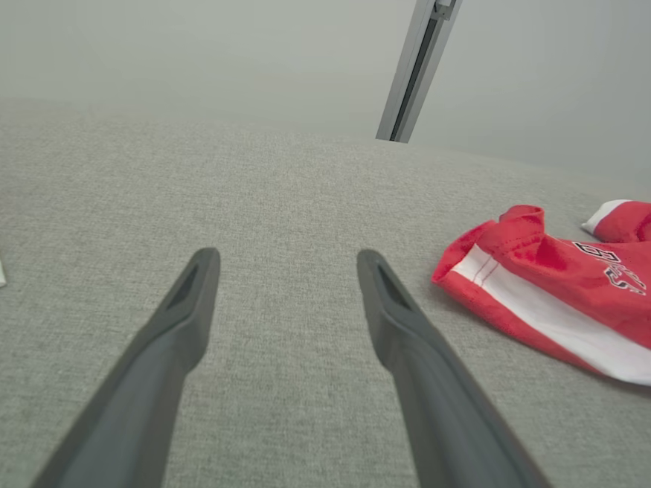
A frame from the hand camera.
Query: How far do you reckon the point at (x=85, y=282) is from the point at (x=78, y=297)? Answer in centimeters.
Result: ~1.0 cm
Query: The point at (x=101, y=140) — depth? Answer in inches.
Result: ~11.5 in
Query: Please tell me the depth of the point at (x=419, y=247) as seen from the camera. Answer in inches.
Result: ~9.7 in
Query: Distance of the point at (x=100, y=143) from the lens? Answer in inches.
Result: ~11.3 in
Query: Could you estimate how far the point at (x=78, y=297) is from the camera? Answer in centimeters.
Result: ~16.8 cm
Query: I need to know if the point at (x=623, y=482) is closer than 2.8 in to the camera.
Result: no
